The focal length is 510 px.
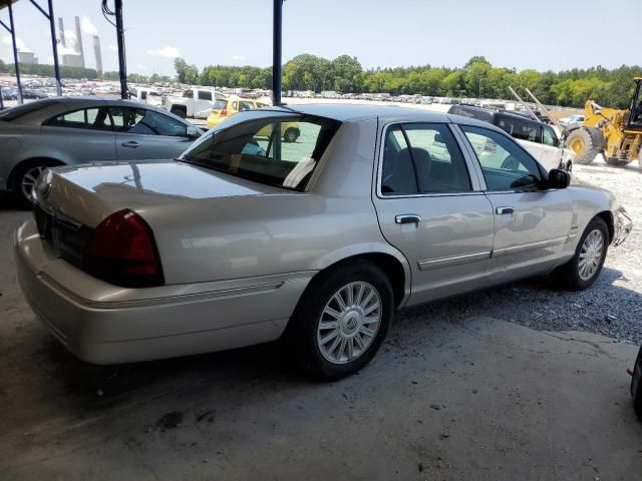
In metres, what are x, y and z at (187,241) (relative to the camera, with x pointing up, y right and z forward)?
(0.00, -0.59, 2.21)

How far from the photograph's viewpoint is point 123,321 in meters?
2.13

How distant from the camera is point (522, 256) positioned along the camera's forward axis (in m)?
3.84

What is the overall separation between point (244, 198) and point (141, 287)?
0.64m

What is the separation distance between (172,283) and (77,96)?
5.68 meters

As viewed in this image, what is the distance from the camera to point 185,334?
229 cm

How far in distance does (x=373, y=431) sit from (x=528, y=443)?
0.77 metres

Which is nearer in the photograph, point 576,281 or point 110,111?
point 576,281

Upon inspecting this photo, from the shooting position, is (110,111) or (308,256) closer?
(308,256)

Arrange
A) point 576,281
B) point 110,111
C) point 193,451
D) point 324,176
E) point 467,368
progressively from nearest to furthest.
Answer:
point 193,451, point 324,176, point 467,368, point 576,281, point 110,111

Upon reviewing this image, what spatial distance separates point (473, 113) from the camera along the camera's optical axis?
41.2 feet

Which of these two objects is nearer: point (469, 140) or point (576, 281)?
point (469, 140)

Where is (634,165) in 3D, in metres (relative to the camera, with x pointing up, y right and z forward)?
(2.80, 11.75, 18.98)

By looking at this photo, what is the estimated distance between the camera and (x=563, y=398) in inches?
116

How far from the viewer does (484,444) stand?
8.16 feet

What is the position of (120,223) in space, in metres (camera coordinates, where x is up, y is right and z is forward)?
(0.07, -0.86, 2.17)

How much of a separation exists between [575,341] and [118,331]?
3175mm

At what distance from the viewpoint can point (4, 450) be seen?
7.23 ft

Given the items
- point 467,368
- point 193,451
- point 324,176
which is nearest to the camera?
point 193,451

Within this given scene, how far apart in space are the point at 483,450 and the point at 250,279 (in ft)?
4.57

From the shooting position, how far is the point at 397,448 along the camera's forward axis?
2.42 m

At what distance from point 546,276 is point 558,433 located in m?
2.47

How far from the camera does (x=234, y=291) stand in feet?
7.69
